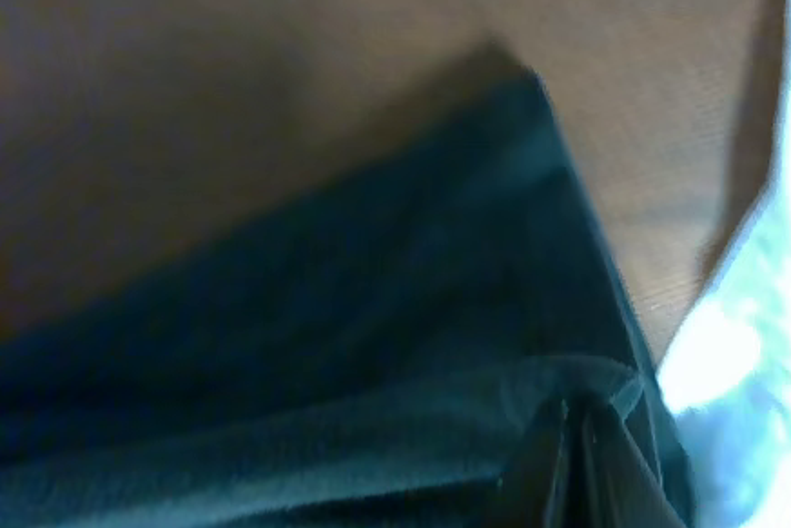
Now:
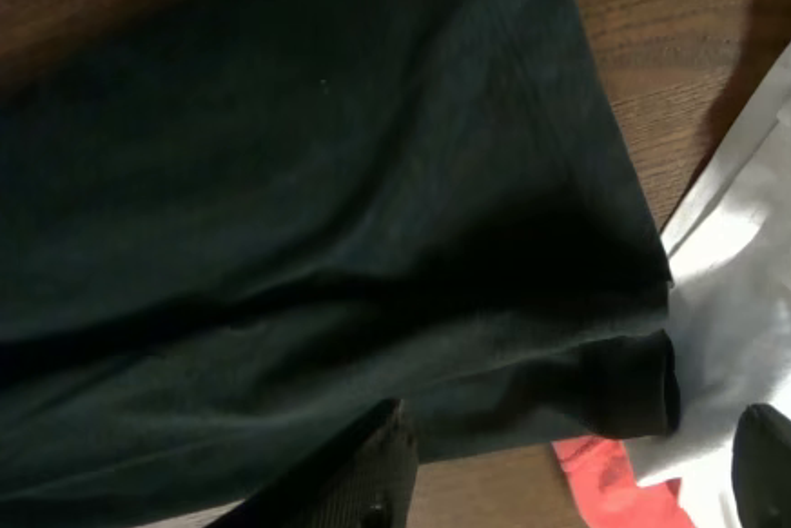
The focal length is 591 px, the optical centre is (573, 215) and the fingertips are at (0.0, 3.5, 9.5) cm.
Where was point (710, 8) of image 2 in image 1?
[695, 175]
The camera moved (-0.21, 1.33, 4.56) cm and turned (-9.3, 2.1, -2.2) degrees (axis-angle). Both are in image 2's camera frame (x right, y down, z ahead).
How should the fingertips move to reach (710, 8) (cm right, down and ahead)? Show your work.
Match in image 1: (695, 175)
Lens distortion: small
With the camera's turn undone = (695, 175) rotated by (9.3, -2.1, 2.2) degrees = (679, 82)
Disparity in y = 82 − 8 = 74 px
Pixels from centre = 82 − 215 = -133 px
Depth = (focal length × move down − pixels from centre × move ahead) ÷ disparity = (591 × 1.33 − (-133) × 4.56) ÷ 74 = (786.03 − (-606.48)) ÷ 74 = 1392.51 ÷ 74 = 18.8 cm
Right of the camera = (x − centre x) × depth ÷ focal length = (710 − 573) × 18.8 ÷ 591 = 4.4 cm
Down from the camera = (y − centre y) × depth ÷ focal length = (8 − 215) × 18.8 ÷ 591 = -6.6 cm
From the fingertips = (right, down, depth) − fingertips = (4.4, -6.6, 18.8) − (0.0, 3.5, 9.5) = (4.4, -10.1, 9.3) cm
Between the fingers? no
